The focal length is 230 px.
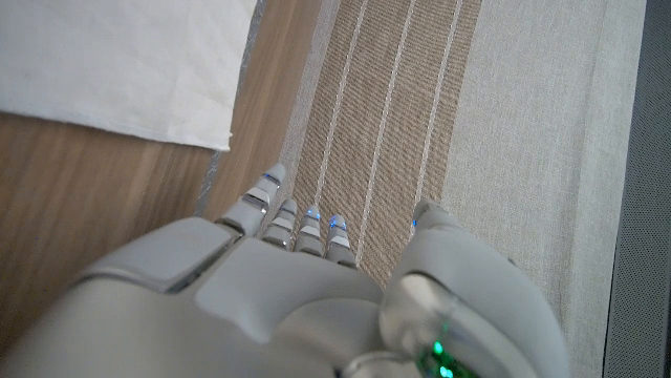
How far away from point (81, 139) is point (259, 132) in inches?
9.39

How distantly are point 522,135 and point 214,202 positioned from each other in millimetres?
654

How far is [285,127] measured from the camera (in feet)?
1.567

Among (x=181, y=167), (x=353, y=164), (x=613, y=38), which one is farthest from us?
(x=613, y=38)

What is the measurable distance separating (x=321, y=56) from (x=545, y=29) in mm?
563

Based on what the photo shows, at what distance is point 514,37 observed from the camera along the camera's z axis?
1.861 feet

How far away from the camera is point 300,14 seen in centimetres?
38.8

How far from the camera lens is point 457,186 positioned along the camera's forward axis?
522 mm

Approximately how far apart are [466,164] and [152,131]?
560 millimetres

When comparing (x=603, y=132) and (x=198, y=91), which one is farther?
(x=603, y=132)

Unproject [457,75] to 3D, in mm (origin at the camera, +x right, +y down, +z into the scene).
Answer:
(275, -263, 544)

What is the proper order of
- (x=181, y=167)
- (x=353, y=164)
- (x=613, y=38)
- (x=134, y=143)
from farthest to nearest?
(x=613, y=38) > (x=353, y=164) > (x=181, y=167) > (x=134, y=143)

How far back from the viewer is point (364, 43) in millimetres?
528

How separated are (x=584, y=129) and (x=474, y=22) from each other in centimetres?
36.1

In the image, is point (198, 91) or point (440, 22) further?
point (440, 22)

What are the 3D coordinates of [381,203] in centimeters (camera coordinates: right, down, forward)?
(8.9, 1.2, 50.3)

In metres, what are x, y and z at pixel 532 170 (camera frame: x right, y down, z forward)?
(0.449, -0.057, 0.544)

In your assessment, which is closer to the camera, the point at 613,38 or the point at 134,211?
the point at 134,211

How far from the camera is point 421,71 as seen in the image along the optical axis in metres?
0.536

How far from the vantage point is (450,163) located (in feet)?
1.723

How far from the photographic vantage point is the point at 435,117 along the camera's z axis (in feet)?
1.740

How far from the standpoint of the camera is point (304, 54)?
48.2cm

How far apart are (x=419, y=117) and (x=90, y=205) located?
54.0 cm
